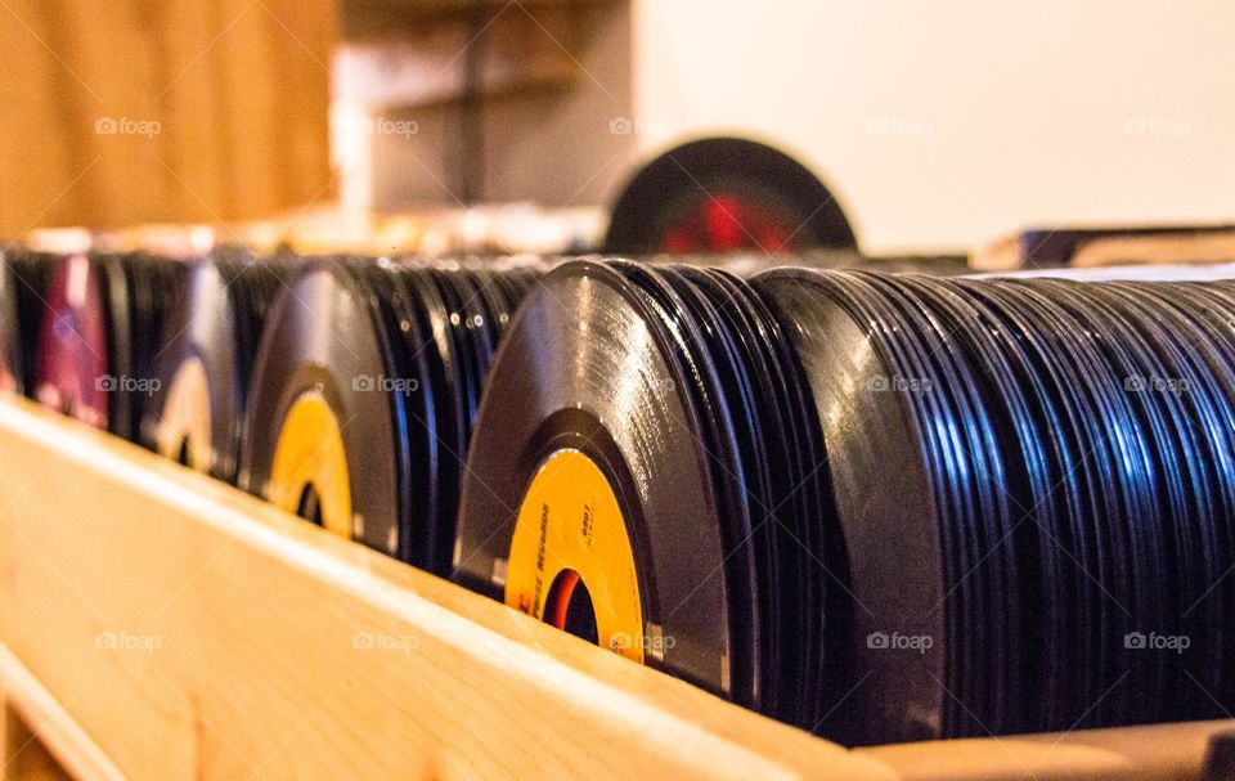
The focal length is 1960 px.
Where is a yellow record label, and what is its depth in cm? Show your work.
Location: (575, 552)
Edge pixels: (544, 462), (629, 658)
Apparent size = √((629 − 544)² + (658 − 462)²) = 214 px
True size ≈ 5.1 cm
Depth = focal length × true size ÷ apparent size = 1960 × 5.1 ÷ 214 = 46.7 cm
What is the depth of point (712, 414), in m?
0.415
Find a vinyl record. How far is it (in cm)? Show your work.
Location: (655, 481)
Edge pixels: (555, 273), (778, 717)
Apparent size = √((778 − 555)² + (717 − 273)²) = 497 px
True size ≈ 11.0 cm
Depth = focal length × true size ÷ apparent size = 1960 × 11.0 ÷ 497 = 43.4 cm
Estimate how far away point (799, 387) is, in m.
0.431
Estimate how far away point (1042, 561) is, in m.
0.410
